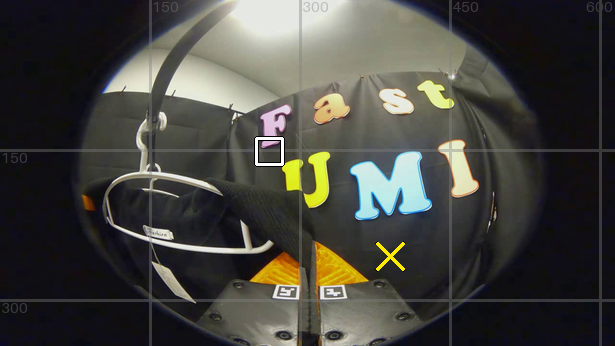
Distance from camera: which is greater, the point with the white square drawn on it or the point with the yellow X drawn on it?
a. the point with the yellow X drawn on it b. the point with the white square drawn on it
b. the point with the white square drawn on it

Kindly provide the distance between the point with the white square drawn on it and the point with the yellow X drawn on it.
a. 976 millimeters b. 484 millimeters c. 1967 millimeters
a. 976 millimeters

